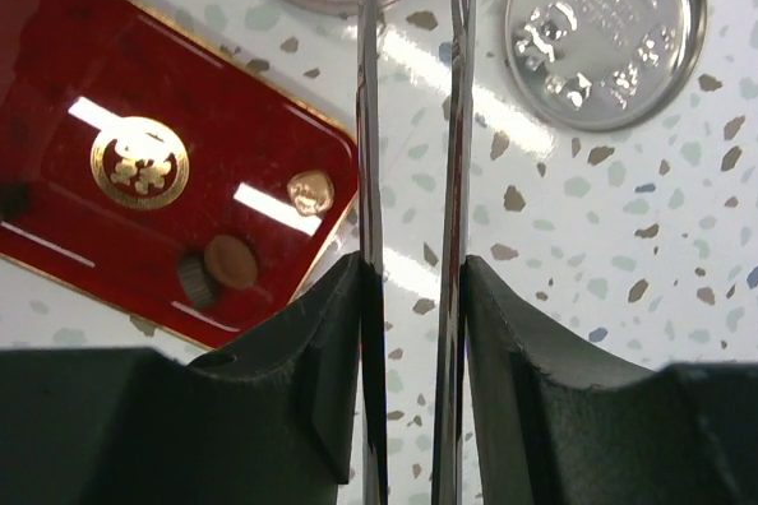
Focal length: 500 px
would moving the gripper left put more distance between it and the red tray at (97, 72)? no
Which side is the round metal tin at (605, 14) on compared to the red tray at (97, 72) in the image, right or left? right
